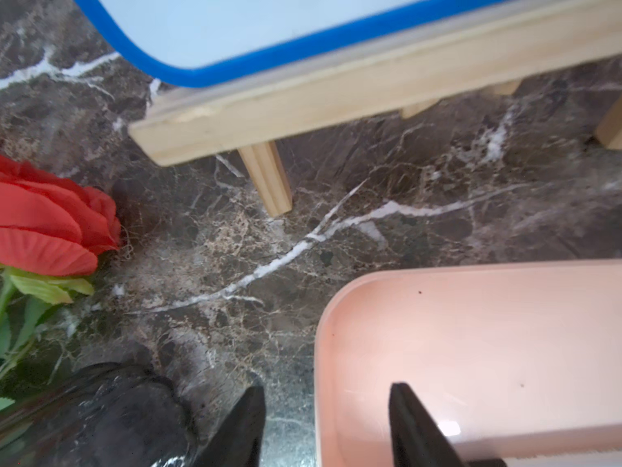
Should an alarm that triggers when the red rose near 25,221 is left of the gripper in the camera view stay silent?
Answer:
no
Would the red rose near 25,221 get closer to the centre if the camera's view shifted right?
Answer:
no
